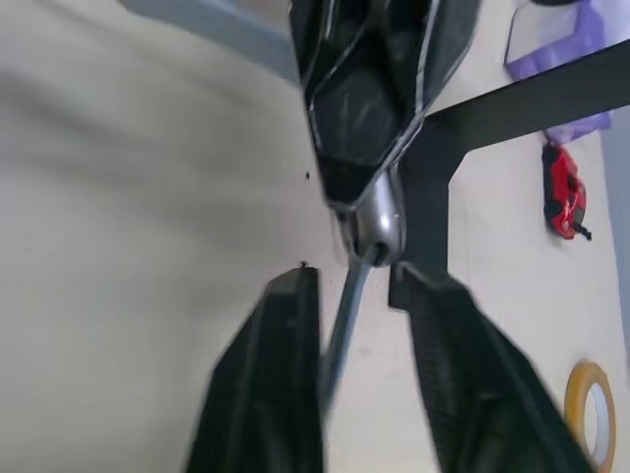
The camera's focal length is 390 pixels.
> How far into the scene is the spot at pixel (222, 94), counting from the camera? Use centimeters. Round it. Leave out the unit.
15
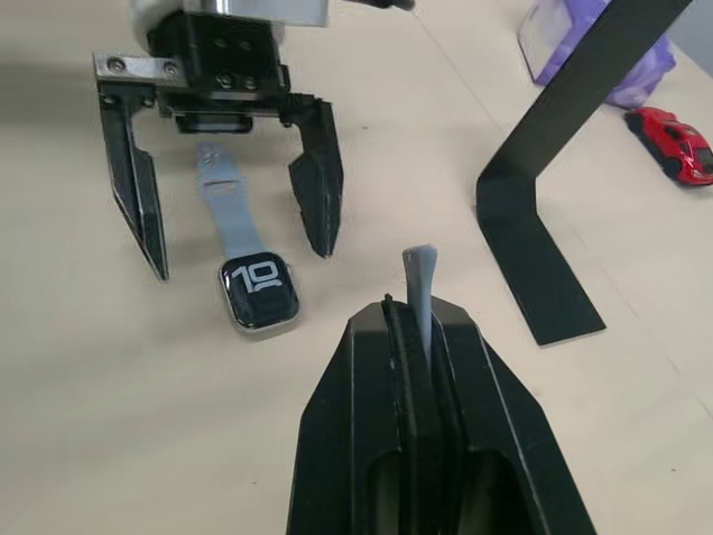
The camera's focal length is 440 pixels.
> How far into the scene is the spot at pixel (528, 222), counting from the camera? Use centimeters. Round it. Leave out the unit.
30
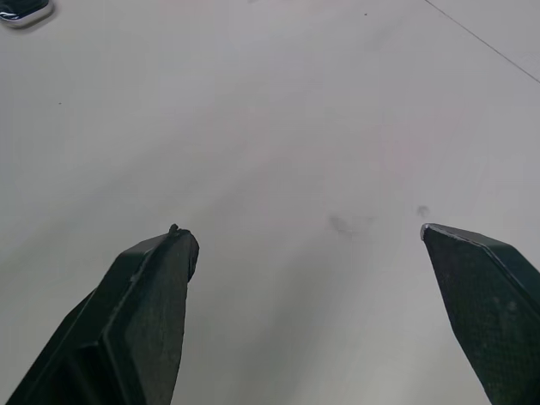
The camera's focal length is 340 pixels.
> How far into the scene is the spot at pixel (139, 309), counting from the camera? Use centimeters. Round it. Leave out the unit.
6
